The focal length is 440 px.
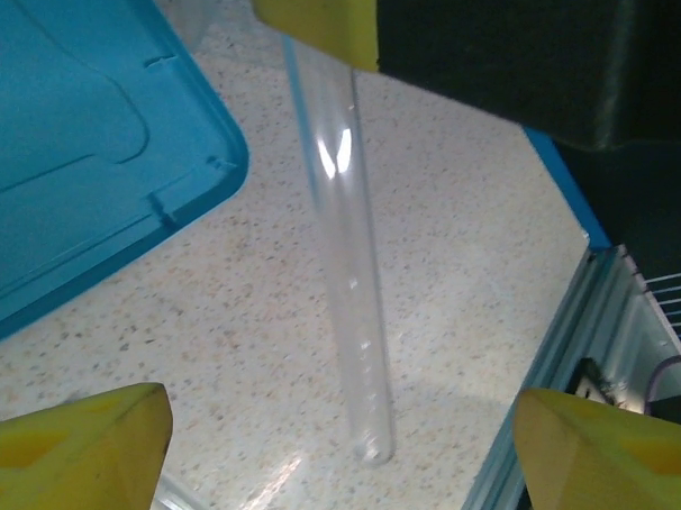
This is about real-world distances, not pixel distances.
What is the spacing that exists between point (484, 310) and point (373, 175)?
15.3 centimetres

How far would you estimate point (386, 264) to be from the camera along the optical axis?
329mm

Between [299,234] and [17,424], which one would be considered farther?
[299,234]

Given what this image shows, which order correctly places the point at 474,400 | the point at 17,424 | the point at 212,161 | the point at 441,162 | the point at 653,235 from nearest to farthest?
1. the point at 17,424
2. the point at 212,161
3. the point at 474,400
4. the point at 441,162
5. the point at 653,235

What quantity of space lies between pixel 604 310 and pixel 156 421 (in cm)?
54.7

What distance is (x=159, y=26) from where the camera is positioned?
0.26 metres

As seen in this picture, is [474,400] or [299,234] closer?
[299,234]

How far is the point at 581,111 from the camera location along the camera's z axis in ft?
0.17

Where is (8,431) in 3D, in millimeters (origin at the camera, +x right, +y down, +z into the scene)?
(-53, 28, 69)

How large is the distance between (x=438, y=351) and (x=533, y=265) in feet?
0.58

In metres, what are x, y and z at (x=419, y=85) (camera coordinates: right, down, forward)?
(0.011, -0.024, 0.061)

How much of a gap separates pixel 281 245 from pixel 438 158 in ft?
0.65

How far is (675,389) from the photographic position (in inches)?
22.05

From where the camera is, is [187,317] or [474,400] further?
[474,400]

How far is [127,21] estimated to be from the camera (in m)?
0.25

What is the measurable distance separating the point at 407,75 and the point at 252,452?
8.85 inches

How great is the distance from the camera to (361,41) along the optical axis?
0.203ft

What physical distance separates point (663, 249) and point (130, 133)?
24.44 inches

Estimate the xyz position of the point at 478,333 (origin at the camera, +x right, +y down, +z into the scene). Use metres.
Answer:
(0.115, 0.065, 0.368)

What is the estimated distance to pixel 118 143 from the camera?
0.23 meters

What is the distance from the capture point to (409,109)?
39.9cm

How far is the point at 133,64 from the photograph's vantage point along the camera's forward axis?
248mm

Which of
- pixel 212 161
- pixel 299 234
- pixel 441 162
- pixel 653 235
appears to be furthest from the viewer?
pixel 653 235
